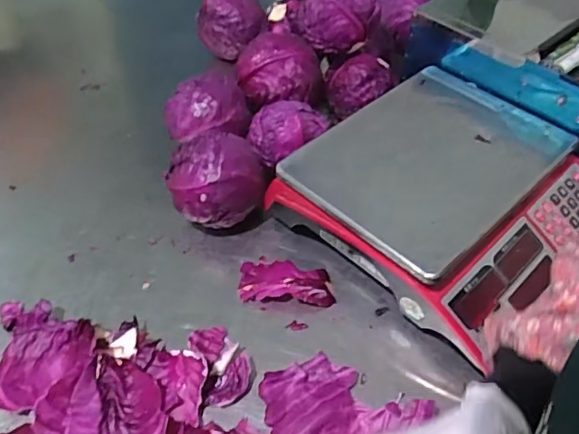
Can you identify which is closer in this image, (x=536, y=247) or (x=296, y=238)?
(x=536, y=247)

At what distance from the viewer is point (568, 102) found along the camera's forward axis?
0.607 meters

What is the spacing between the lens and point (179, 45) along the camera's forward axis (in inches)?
43.86

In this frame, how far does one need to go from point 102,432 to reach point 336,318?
255 mm

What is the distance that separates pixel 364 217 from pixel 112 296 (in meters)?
0.293

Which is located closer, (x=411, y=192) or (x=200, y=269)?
(x=411, y=192)

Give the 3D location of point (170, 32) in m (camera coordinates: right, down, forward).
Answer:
(-0.249, -0.386, 1.104)

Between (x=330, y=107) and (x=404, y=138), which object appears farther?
(x=330, y=107)

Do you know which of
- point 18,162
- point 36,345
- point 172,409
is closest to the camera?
point 172,409

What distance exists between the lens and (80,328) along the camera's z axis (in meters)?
0.537

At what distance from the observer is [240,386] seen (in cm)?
51.2

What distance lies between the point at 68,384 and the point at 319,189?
304 mm

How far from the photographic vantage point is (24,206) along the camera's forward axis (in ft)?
2.250

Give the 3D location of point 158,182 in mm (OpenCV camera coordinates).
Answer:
(-180, -47, 728)

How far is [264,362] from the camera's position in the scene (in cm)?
54.5

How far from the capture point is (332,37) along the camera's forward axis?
0.719m

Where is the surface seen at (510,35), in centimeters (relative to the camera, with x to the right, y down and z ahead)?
(28.4, -23.3, 66.8)

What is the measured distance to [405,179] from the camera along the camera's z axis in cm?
56.4

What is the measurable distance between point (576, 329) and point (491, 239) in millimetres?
193

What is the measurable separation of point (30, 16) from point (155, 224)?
68.6 cm

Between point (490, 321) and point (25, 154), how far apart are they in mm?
656

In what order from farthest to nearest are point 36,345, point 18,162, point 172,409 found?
point 18,162, point 36,345, point 172,409

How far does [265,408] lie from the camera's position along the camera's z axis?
19.63 inches
